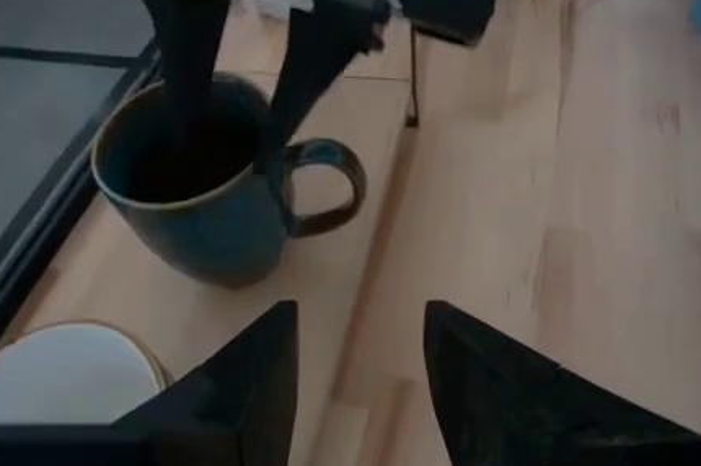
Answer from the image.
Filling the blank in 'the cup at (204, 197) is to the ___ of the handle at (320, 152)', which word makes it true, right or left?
left
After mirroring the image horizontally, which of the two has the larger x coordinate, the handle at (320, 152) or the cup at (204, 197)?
the cup
